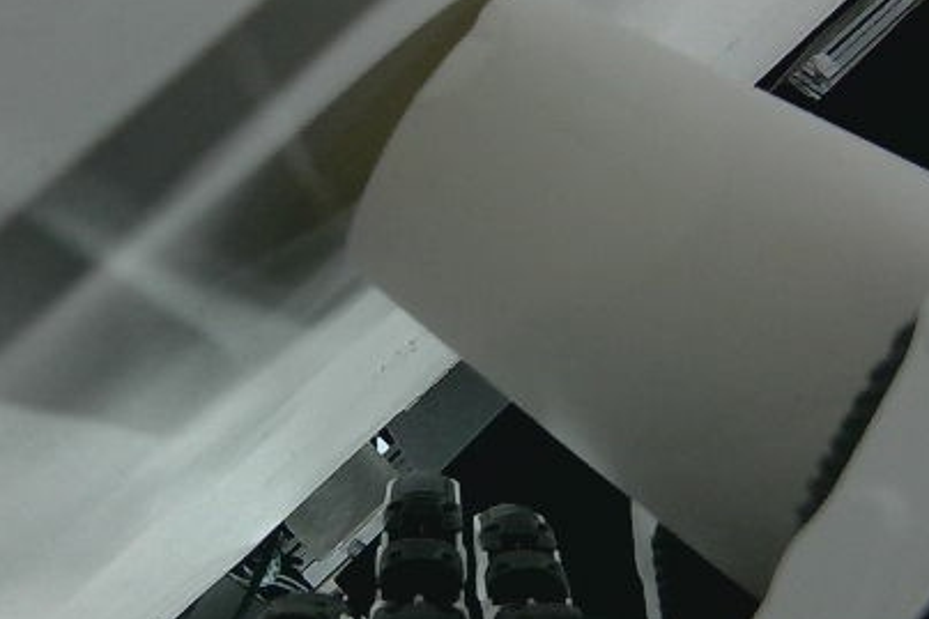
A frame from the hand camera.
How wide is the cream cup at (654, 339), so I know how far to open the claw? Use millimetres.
Best guess: 67 millimetres.
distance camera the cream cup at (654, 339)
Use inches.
Maybe 4.9 inches.
